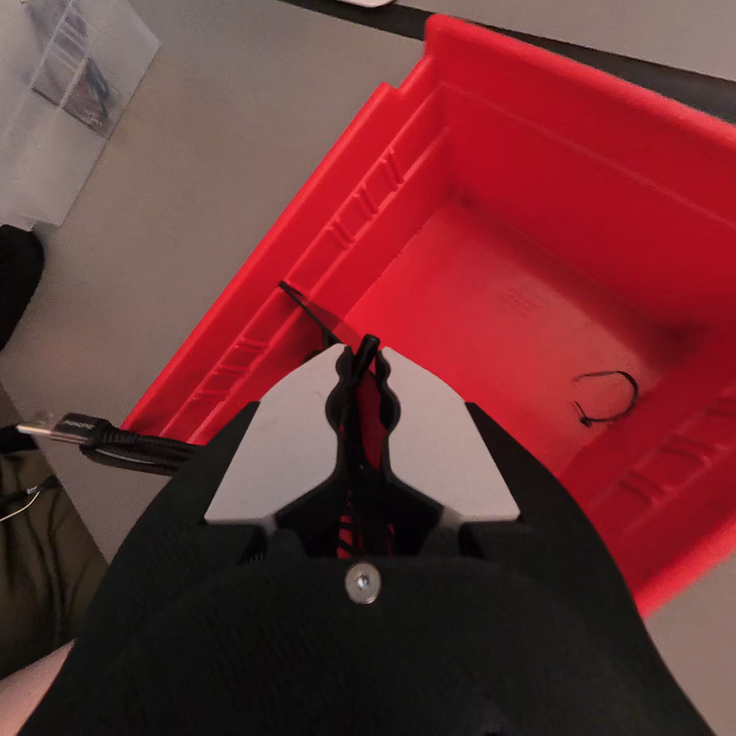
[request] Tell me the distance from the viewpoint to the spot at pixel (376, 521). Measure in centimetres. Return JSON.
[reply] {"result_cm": 17.3}
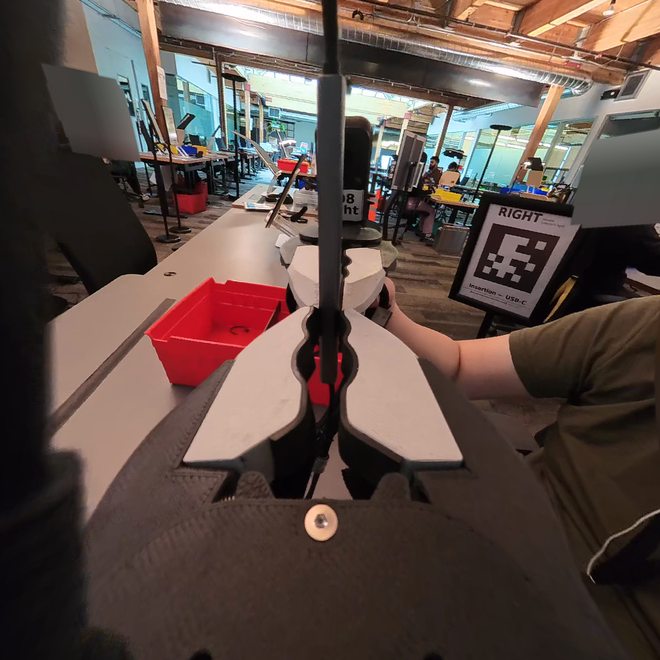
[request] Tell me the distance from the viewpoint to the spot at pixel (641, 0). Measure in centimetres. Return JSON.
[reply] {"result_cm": 373.4}
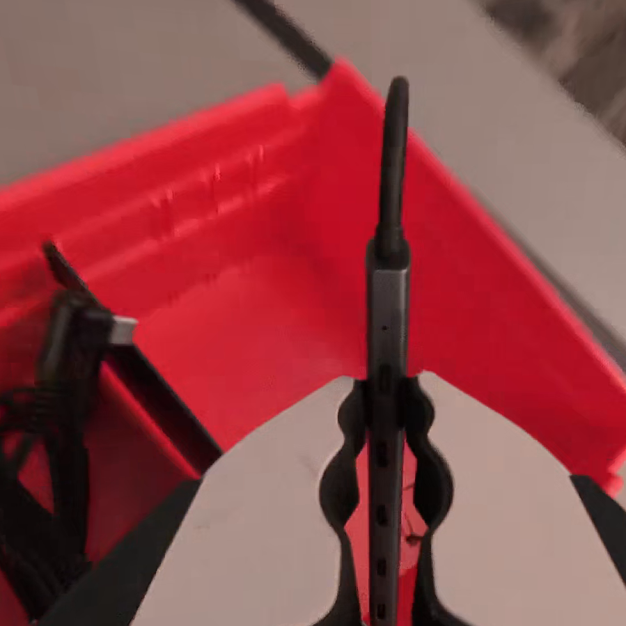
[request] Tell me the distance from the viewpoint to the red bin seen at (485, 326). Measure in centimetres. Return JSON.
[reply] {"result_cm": 26.3}
